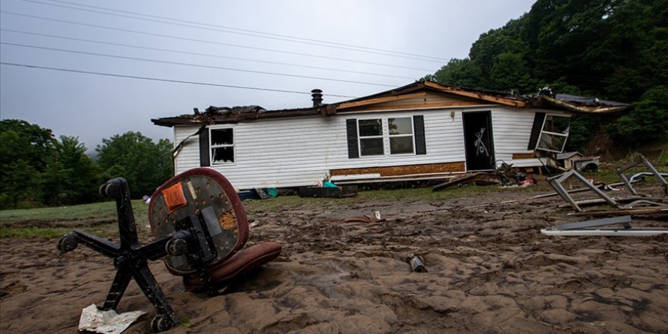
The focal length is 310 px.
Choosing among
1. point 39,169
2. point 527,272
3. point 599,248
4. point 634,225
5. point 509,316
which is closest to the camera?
point 509,316

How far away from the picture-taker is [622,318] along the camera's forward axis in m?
1.44

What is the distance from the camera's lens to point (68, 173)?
21031 millimetres

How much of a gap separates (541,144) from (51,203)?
1105 inches

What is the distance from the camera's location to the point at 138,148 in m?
51.9

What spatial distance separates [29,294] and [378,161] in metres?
10.3

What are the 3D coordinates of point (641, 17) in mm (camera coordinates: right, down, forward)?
(24632, -11936, 24641)

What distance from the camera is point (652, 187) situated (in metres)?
6.69

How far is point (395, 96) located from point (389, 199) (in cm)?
474

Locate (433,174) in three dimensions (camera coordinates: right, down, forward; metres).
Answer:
(3.81, 0.30, 11.75)

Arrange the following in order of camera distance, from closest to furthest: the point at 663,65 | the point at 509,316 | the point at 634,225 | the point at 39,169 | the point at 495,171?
1. the point at 509,316
2. the point at 634,225
3. the point at 495,171
4. the point at 663,65
5. the point at 39,169

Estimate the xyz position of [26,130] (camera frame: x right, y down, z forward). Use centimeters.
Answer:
(-4258, -499, 4259)

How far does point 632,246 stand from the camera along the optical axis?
2625mm

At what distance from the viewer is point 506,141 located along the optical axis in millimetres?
11938

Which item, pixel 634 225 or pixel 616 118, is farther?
pixel 616 118

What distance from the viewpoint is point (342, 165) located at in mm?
11969

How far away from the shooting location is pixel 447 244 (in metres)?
3.20

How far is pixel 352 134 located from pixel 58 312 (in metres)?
10.5

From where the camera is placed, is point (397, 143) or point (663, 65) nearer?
point (397, 143)

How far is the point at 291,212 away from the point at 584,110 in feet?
38.2

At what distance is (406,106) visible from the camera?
11945mm

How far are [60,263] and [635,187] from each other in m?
10.4
